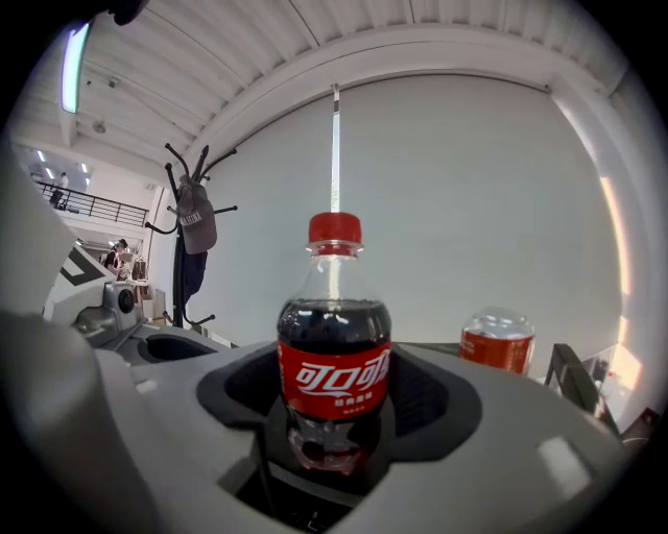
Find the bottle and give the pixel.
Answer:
[497,339]

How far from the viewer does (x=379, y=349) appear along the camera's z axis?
6.3 cm

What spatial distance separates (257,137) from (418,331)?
180.0 cm

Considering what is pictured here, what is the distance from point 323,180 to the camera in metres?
0.75

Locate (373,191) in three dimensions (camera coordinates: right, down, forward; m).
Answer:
(0.166, -0.328, 0.640)

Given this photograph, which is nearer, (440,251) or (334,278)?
(334,278)

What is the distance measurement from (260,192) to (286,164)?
0.25m

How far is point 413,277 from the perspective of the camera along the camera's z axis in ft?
1.81

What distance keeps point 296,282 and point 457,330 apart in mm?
712

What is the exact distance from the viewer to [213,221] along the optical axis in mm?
446

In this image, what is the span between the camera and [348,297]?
67mm

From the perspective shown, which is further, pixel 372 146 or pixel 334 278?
pixel 372 146

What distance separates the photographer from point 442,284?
509 millimetres

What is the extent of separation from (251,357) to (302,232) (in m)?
0.74

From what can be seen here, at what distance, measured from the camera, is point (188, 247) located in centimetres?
40.9

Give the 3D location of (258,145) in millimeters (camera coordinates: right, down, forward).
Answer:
(-638, -1006, 1043)

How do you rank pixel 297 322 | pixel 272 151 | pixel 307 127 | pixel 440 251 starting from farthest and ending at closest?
pixel 272 151, pixel 307 127, pixel 440 251, pixel 297 322

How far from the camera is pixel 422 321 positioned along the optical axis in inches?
20.68
